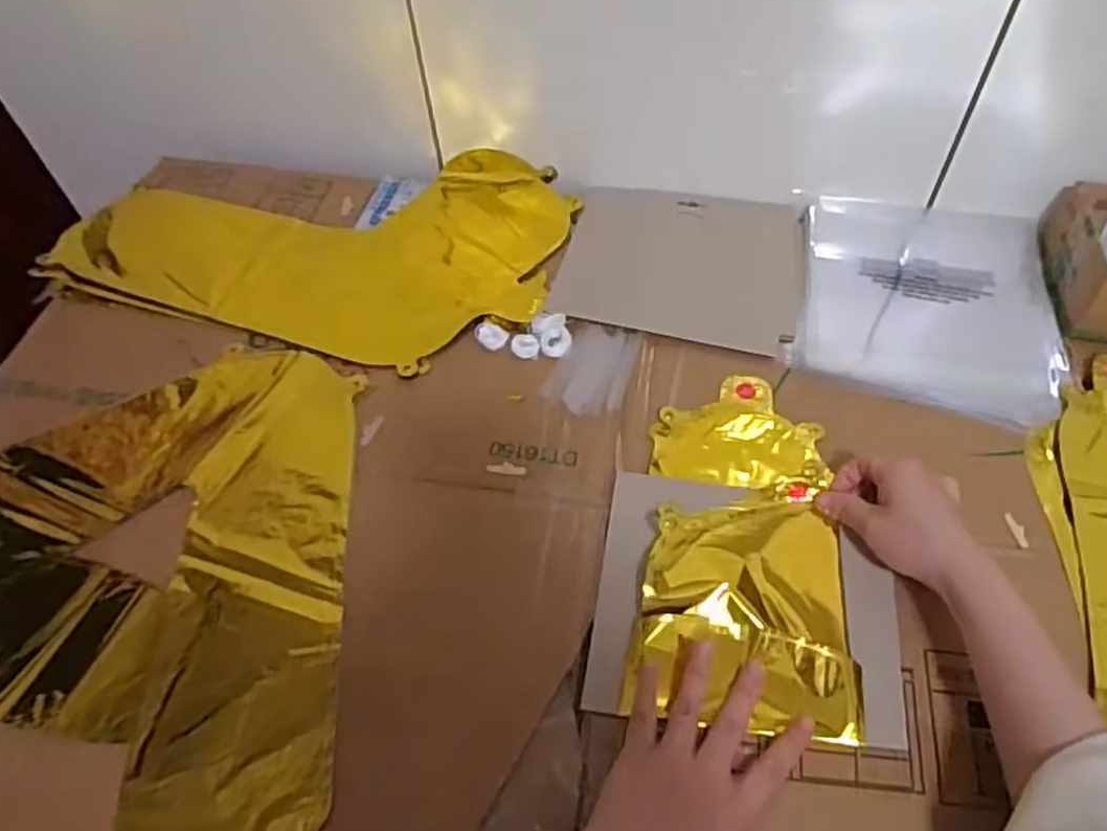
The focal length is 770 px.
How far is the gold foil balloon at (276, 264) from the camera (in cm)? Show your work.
Endpoints: (37, 267), (579, 203)
Actual span: about 47.1 cm
Span in pixels = sqrt((579 - 37)^2 + (267 - 203)^2) = 546 px
Distance from the camera = focal length * actual span / span in pixels = 770 * 47.1 / 546 = 66.4 cm
